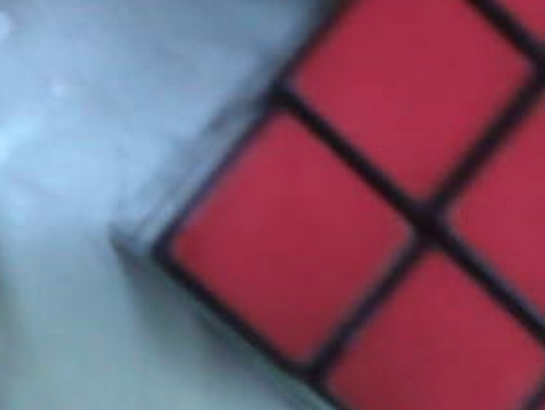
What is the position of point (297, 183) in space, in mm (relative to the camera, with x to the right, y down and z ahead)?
(2, -2, 79)

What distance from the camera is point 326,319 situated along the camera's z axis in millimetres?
80

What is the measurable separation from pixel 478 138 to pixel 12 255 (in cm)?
7.1

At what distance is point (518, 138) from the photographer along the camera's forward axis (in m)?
0.086

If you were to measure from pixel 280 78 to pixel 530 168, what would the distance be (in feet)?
0.081

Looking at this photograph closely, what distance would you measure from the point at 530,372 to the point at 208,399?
0.060m

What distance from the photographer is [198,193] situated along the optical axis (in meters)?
0.078

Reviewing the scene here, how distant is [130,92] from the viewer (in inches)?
5.11

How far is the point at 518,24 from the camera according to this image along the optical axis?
8.6 cm

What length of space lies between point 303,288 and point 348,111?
0.054 ft

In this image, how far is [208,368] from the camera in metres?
0.132

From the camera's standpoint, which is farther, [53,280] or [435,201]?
[53,280]

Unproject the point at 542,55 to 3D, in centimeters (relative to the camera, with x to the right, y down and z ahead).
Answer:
(2.4, -1.3, 8.6)

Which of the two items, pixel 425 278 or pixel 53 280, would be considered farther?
pixel 53 280

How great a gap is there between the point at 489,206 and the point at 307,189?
1.8 cm

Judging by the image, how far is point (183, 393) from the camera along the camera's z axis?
5.17 inches

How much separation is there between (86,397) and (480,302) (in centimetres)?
6.7

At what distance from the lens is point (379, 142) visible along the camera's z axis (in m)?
0.082

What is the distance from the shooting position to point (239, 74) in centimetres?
13.4

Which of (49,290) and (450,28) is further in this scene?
(49,290)

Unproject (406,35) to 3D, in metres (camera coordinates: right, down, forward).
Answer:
(0.012, -0.015, 0.083)
